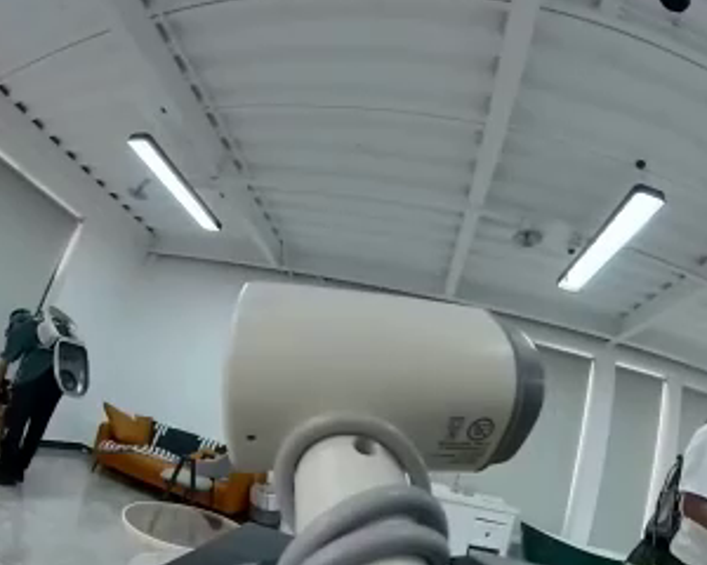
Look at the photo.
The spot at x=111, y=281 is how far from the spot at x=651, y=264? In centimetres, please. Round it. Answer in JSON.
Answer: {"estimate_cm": 544}
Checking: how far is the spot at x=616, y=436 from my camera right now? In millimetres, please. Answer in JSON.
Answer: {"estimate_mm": 3074}
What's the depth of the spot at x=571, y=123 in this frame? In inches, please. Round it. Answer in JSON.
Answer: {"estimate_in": 71}
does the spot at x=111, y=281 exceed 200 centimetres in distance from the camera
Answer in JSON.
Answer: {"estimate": true}
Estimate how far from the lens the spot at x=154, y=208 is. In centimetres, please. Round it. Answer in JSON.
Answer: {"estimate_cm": 380}
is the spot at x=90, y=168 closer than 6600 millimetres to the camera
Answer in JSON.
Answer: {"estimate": true}
